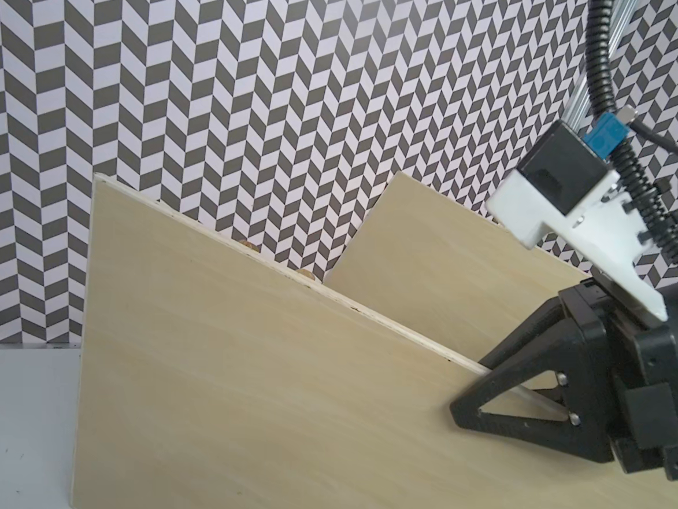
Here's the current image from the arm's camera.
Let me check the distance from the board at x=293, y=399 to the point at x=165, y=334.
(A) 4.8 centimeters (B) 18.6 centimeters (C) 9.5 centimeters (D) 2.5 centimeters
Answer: C
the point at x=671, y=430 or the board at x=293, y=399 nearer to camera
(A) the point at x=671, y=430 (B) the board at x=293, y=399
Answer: A
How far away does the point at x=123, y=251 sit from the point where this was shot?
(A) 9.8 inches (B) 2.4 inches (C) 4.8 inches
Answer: A
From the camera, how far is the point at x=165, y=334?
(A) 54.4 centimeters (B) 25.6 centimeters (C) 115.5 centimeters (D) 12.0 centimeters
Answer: B
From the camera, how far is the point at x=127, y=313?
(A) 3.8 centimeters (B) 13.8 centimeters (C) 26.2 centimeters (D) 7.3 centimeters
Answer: C
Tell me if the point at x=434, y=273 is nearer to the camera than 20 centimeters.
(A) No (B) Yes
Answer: A
